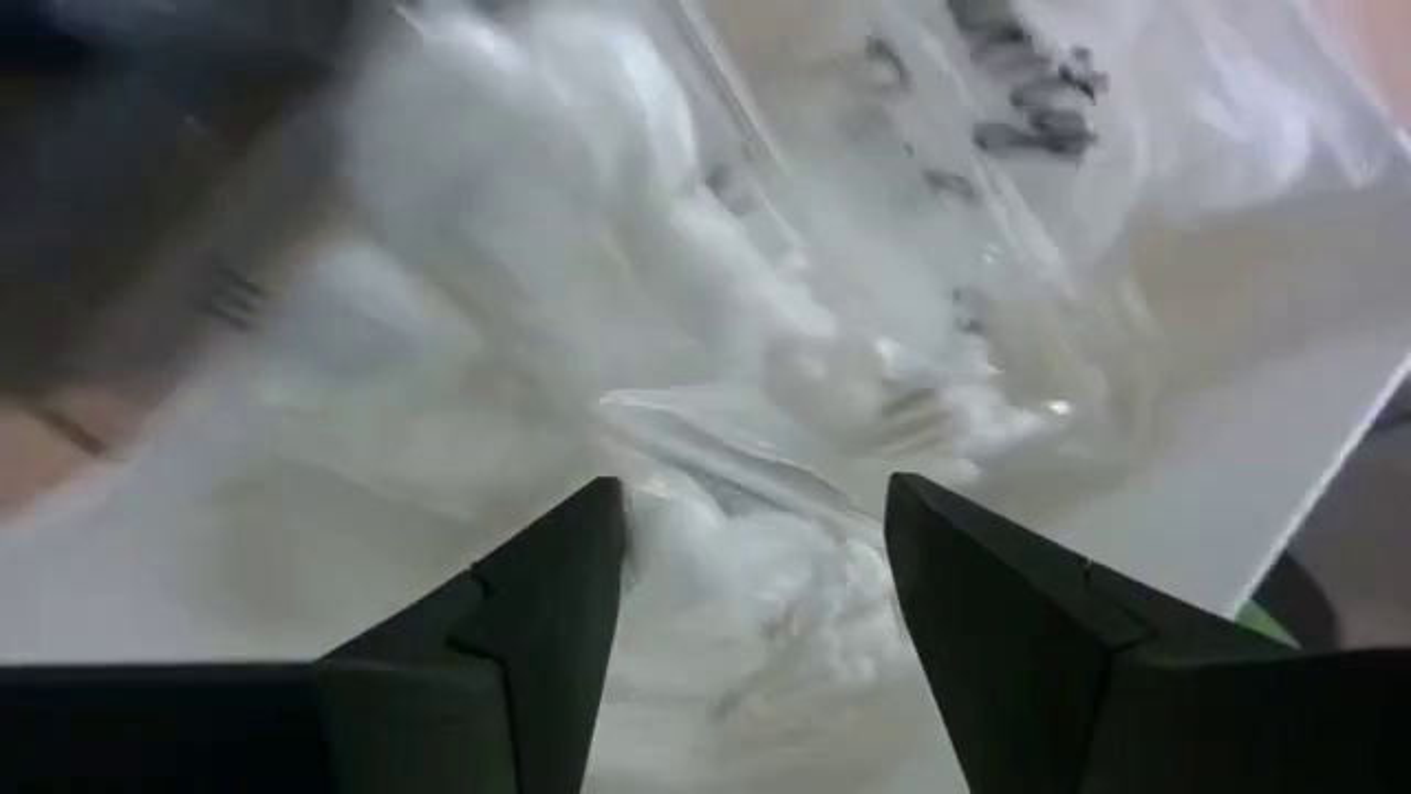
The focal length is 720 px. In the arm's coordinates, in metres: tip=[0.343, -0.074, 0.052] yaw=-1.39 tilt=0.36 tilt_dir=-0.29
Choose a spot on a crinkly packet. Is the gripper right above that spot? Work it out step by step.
Crinkly packet: at (759, 451)
Going straight down, the gripper lands at: (740, 490)
Offset right in the picture: about 0.003 m
Offset up in the picture: about 0.007 m
Picture right, in the arm's axes = (cos(yaw), sin(yaw)) = (cos(-1.39), sin(-1.39)) = (0.180, -0.984)
Picture up, in the arm's axes = (-sin(yaw), cos(yaw)) = (0.984, 0.180)
Move = offset right * picture right + offset up * picture up = 0.003 * (0.180, -0.984) + 0.007 * (0.984, 0.180) = (0.007, -0.002) m
Target = tip + move = (0.343, -0.074) + (0.007, -0.002) = (0.350, -0.076) m
Length of the move = sqrt(0.007^2 + (-0.002)^2) = 0.007 m
Lined up (within 0.02 m)? 0.007 < 0.02, so yes
